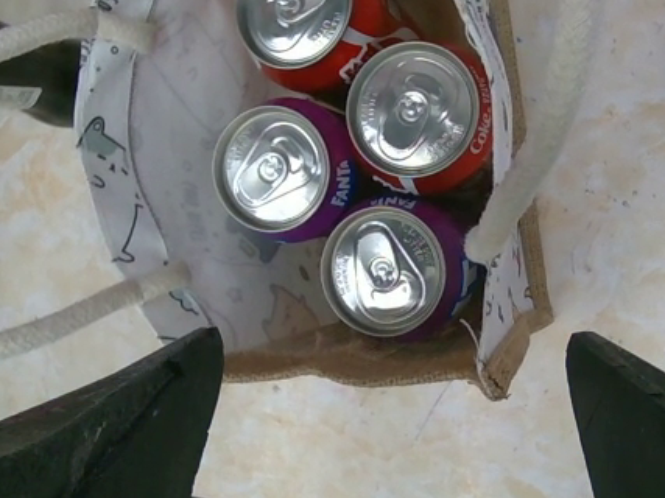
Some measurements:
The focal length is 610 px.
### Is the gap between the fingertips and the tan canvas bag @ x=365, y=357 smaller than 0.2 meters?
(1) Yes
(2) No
(1) Yes

